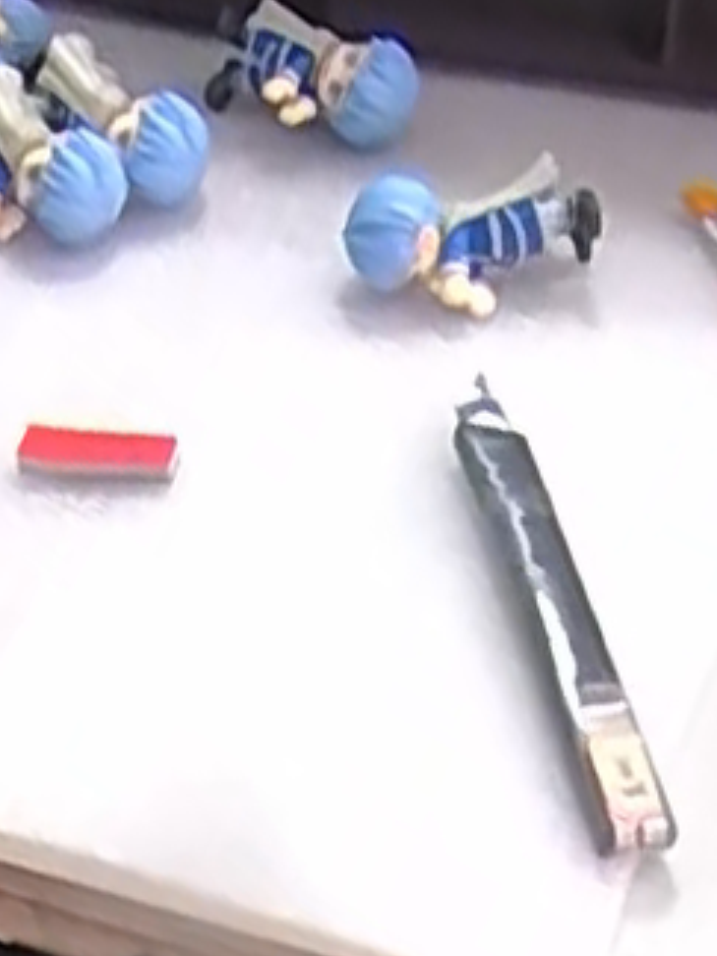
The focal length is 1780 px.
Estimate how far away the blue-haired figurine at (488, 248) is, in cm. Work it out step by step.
Opposite edges: (344, 254), (603, 228)
Physical size across the line of sight ≈ 6.5 cm
Size in pixels = √((603 − 344)² + (254 − 228)²) = 260 px
Depth = focal length × physical size ÷ size in pixels = 1780 × 6.5 ÷ 260 = 44.5 cm
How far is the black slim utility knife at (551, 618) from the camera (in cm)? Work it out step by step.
Opposite edges: (476, 380), (647, 853)
Physical size across the line of sight ≈ 10.4 cm
Size in pixels = √((647 − 476)² + (853 − 380)²) = 503 px
Depth = focal length × physical size ÷ size in pixels = 1780 × 10.4 ÷ 503 = 36.8 cm
